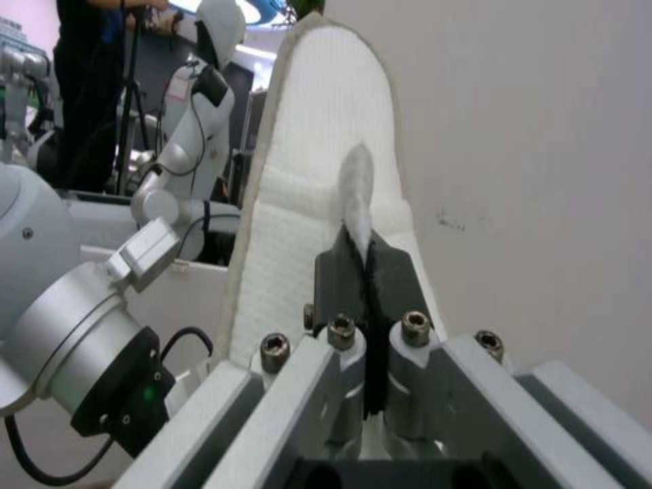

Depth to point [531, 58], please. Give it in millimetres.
Point [531, 58] appears at a camera distance of 1057 millimeters.

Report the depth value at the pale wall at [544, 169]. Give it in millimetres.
The camera sees the pale wall at [544, 169] at a depth of 987 millimeters.

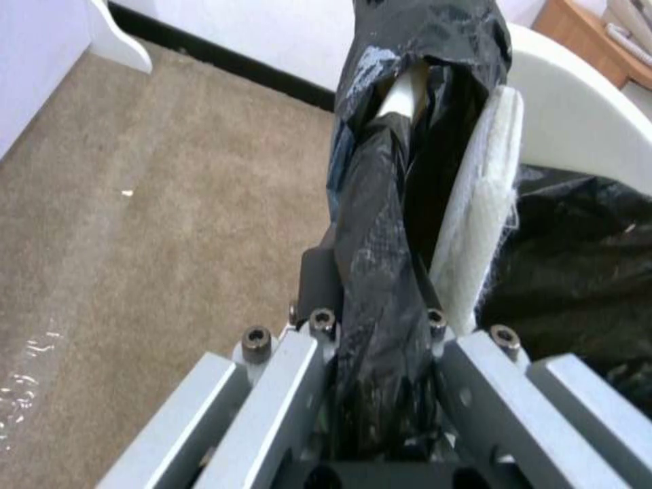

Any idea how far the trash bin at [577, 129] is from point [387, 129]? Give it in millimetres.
The real-world distance between the trash bin at [577, 129] and point [387, 129] is approximately 146 millimeters.

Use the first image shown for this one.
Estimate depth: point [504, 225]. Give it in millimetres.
The range from the camera to point [504, 225] is 1064 millimeters.

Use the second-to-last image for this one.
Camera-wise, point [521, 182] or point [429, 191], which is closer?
Of point [521, 182] and point [429, 191], the camera is closer to point [521, 182].

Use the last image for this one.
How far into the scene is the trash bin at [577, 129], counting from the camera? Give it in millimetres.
The z-distance from the camera to the trash bin at [577, 129] is 188 millimeters.

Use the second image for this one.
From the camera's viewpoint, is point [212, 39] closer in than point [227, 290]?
no

